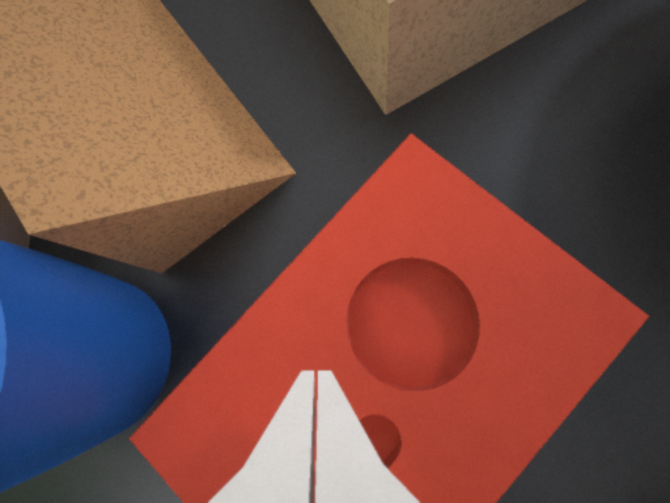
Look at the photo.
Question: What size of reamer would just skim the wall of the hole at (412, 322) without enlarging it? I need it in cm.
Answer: 4.0 cm

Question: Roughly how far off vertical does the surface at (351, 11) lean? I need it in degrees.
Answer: 0 deg

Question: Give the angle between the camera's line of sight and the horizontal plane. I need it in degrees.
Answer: 77 deg

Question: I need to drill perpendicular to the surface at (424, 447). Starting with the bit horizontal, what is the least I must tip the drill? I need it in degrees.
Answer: 90 deg

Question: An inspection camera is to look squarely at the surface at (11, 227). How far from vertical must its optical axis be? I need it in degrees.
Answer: 77 deg

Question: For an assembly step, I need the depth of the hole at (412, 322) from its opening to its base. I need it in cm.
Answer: 1.0 cm

